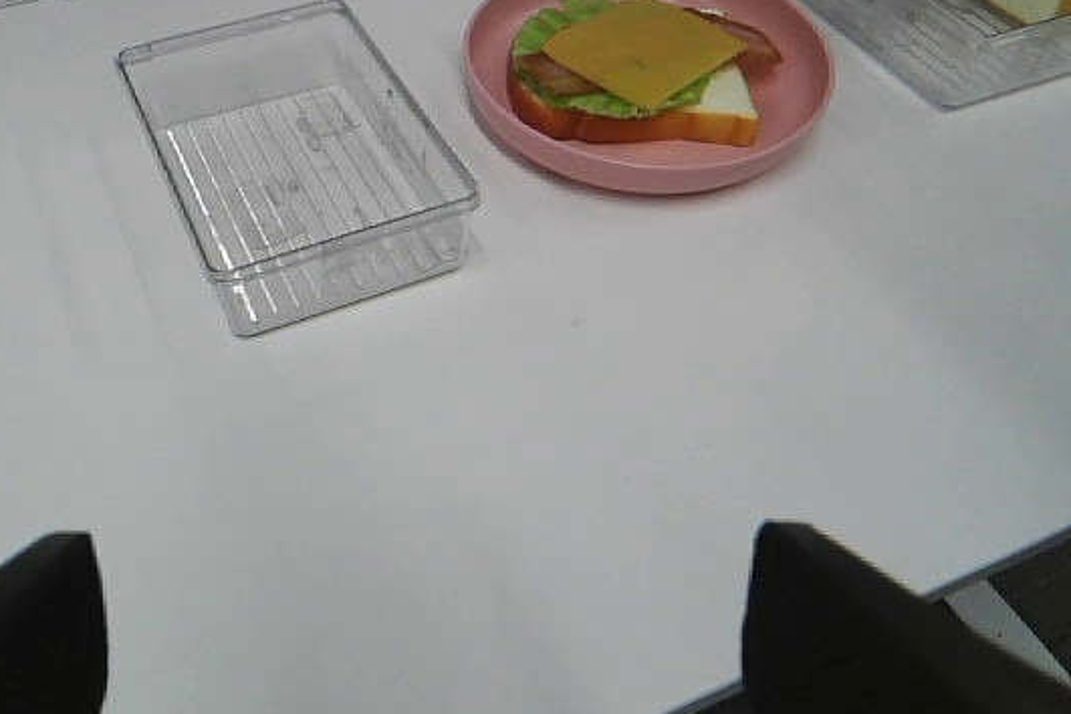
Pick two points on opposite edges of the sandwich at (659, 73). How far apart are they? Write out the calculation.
Real size ~ 13.2 cm
Edges: (513, 57), (747, 83)
Size in the image = sqrt((747 - 513)**2 + (83 - 57)**2) = 235 px
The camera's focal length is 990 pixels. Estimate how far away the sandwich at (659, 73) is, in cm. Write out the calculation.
Distance from the camera = focal length * real size / size in the image = 990 * 13.2 / 235 = 55.6 cm
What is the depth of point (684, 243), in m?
0.514
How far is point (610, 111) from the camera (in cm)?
54.2
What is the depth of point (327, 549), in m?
0.398
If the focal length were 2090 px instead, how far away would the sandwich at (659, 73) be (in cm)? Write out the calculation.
Distance from the camera = focal length * real size / size in the image = 2090 * 13.2 / 235 = 117.4 cm
